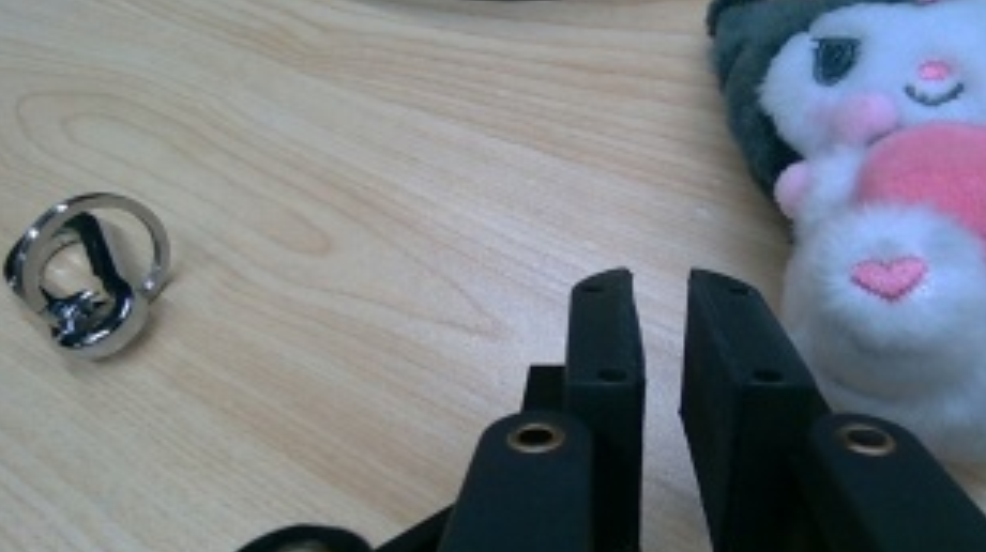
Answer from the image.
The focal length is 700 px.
**Question:** What does the shiny key clip at (x=97, y=316) measure across in m? No need to be exact.
**Answer:** around 0.03 metres

**Question:** What's the z-distance of the shiny key clip at (x=97, y=316) from the camera in m? No need to be exact.
**Answer:** around 0.15 metres

